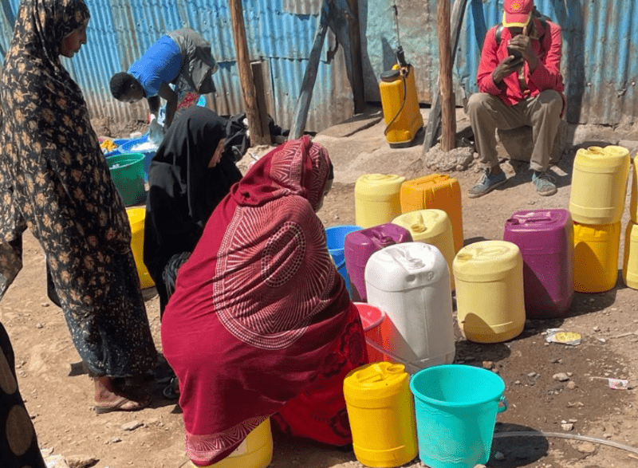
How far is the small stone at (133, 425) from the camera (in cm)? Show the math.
Opposite edges: (121, 429), (143, 422)
Real size: about 11.1 cm
Size in pixels = sqrt((143 - 121)^2 + (429 - 422)^2) = 23 px
Focal length: about 780 px
Distance = focal length * real size / size in pixels = 780 * 11.1 / 23 = 376.4 cm
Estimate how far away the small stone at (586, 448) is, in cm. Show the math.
Opposite edges: (574, 445), (595, 449)
Real size: about 9.2 cm
Size in pixels = sqrt((595 - 574)^2 + (449 - 445)^2) = 21 px
Distance = focal length * real size / size in pixels = 780 * 9.2 / 21 = 341.7 cm
